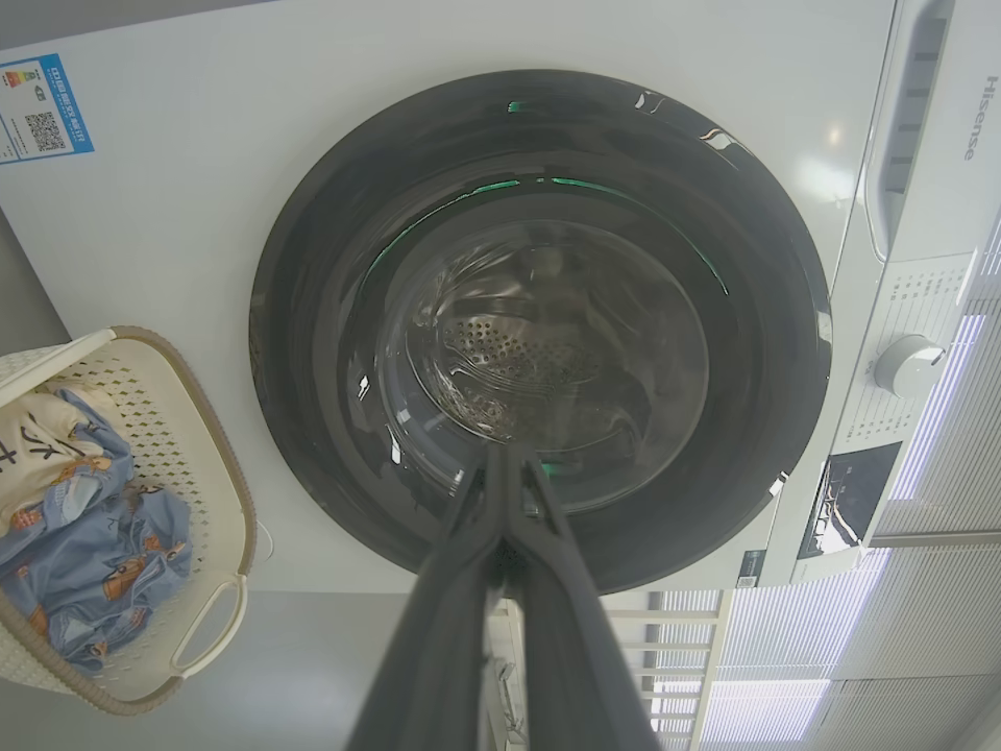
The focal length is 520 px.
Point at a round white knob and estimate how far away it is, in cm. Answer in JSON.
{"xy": [909, 366], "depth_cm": 43.6}
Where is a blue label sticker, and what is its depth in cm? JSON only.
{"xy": [15, 100], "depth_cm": 36.0}
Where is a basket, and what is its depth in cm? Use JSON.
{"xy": [200, 473], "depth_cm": 52.9}
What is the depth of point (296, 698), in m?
0.88
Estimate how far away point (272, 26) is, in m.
0.33
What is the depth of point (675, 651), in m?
1.99
